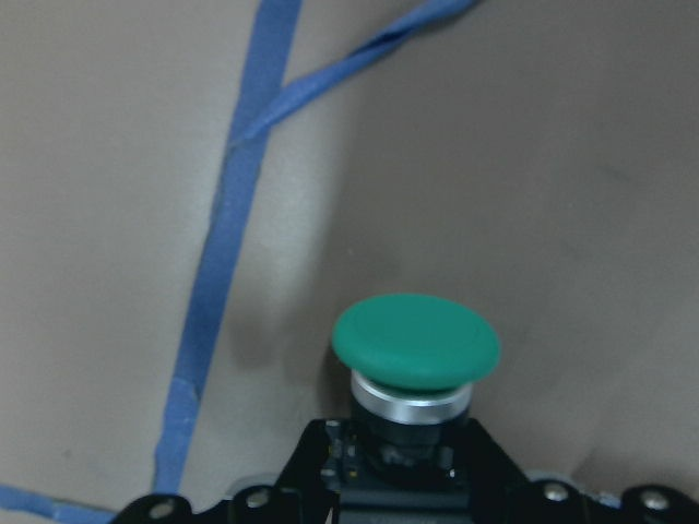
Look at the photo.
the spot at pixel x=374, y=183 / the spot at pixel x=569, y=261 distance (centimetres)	6.0
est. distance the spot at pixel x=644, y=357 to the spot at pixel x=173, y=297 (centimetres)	14.0
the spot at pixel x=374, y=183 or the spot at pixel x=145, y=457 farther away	spot at pixel x=145, y=457
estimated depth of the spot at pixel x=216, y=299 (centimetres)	14.4
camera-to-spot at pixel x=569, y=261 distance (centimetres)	14.3
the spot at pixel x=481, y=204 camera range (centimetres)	13.8
